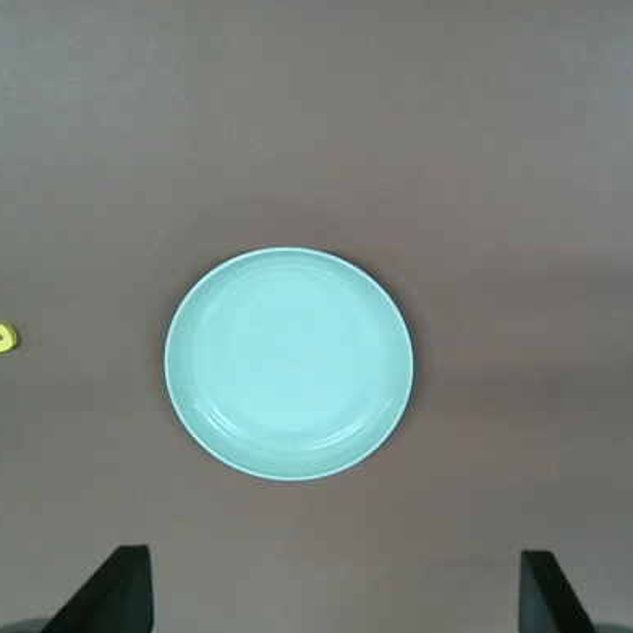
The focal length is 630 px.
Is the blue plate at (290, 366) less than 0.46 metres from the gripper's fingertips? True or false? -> True.
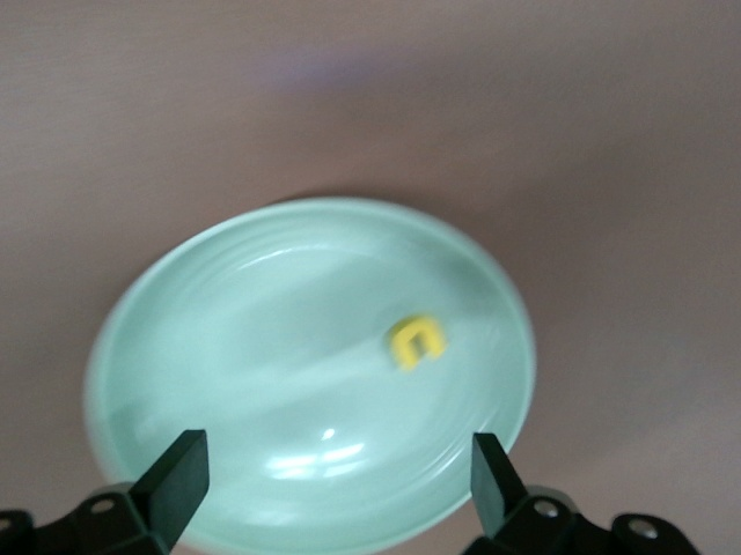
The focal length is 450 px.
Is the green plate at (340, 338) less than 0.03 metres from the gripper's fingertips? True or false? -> False.
